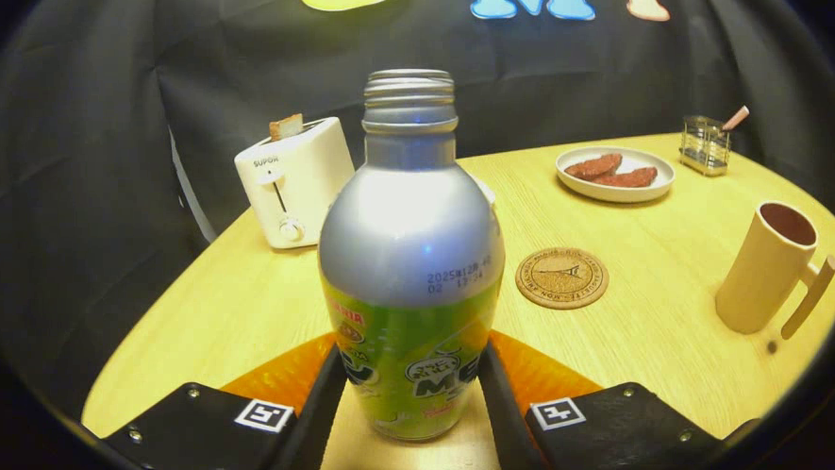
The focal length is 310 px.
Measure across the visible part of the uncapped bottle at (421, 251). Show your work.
True size ≈ 5.6 cm
Opposite edges: (320, 272), (501, 236)
Apparent size = sqrt((501 - 320)^2 + (272 - 236)^2) = 185 px
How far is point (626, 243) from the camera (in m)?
0.266
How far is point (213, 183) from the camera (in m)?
0.684
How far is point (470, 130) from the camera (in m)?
0.633
